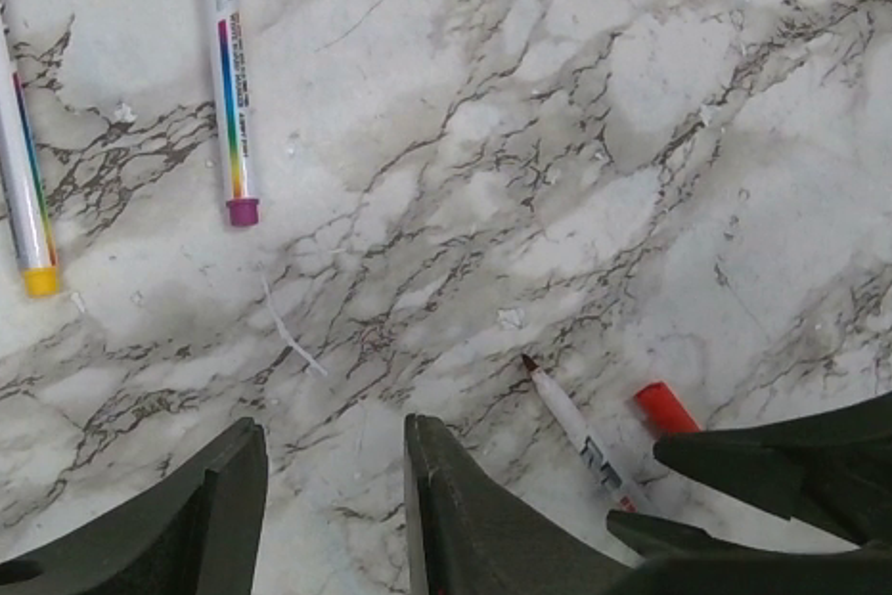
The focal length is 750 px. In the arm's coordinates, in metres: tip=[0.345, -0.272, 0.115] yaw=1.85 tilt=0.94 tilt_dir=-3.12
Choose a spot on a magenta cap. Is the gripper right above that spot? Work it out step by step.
Magenta cap: at (244, 209)
Going straight down, the gripper lands at: (243, 402)
Offset right in the picture: about -0.002 m
Offset up in the picture: about 0.060 m
Picture right, in the arm's axes = (cos(yaw), sin(yaw)) = (cos(1.85), sin(1.85)) = (-0.276, 0.961)
Picture up, in the arm's axes = (-sin(yaw), cos(yaw)) = (-0.961, -0.276)
Move = offset right * picture right + offset up * picture up = -0.002 * (-0.276, 0.961) + 0.060 * (-0.961, -0.276) = (-0.057, -0.018) m
New position = tip + move = (0.345, -0.272) + (-0.057, -0.018) = (0.288, -0.290) m
Length of the move = sqrt((-0.057)^2 + (-0.018)^2) = 0.060 m
Lined up (within 0.02 m)? 0.060 >= 0.02, so no
